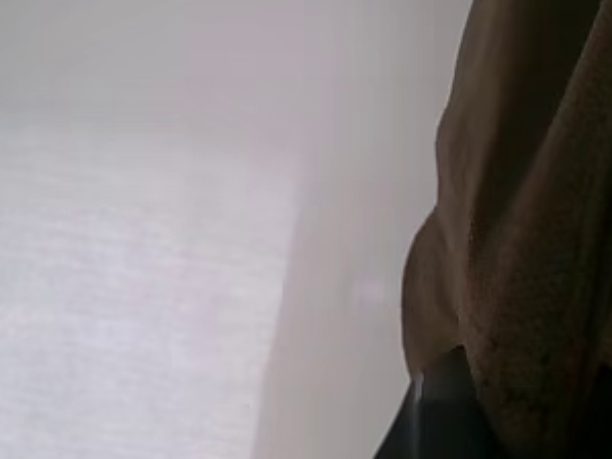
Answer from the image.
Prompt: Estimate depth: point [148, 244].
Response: about 70.3 cm

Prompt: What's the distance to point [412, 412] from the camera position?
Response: about 7.1 cm

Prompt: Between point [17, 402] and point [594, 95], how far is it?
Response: about 68.2 cm

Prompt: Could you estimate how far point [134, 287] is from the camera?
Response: about 69.5 cm

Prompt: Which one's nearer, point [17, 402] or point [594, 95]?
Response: point [594, 95]

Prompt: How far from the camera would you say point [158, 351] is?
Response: about 68.1 cm

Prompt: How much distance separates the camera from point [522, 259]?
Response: about 6.9 cm

